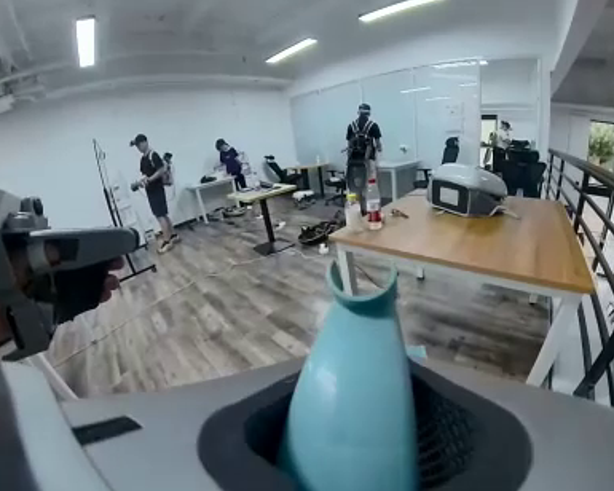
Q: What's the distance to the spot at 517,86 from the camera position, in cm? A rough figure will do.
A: Somewhere near 282 centimetres.
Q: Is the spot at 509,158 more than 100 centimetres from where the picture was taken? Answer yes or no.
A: yes
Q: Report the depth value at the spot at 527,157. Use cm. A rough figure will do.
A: The spot at 527,157 sits about 176 centimetres away.
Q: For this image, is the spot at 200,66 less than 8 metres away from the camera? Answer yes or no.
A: yes
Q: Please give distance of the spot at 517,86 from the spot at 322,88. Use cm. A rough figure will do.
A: Looks like 404 centimetres.
